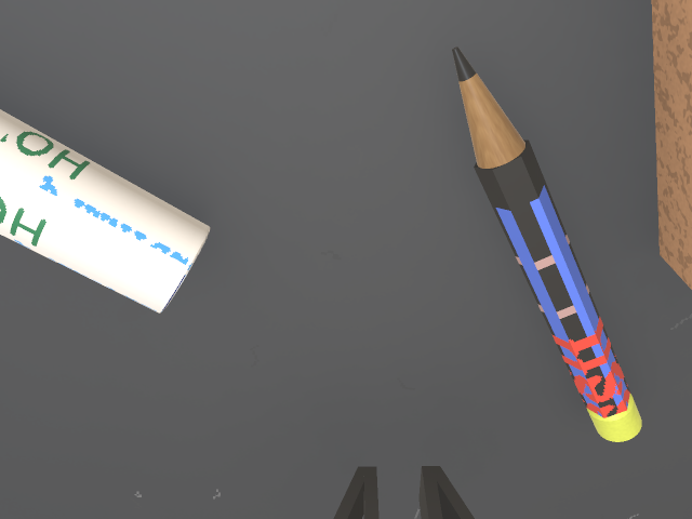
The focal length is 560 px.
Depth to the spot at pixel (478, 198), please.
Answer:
Roughly 10.7 cm.
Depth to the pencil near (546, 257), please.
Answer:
Roughly 10.2 cm.
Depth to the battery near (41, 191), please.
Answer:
Roughly 9.0 cm.
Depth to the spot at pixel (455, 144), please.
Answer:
Roughly 10.2 cm.
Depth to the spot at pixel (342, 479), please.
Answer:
Roughly 14.9 cm.
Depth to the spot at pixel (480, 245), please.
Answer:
Roughly 11.2 cm.
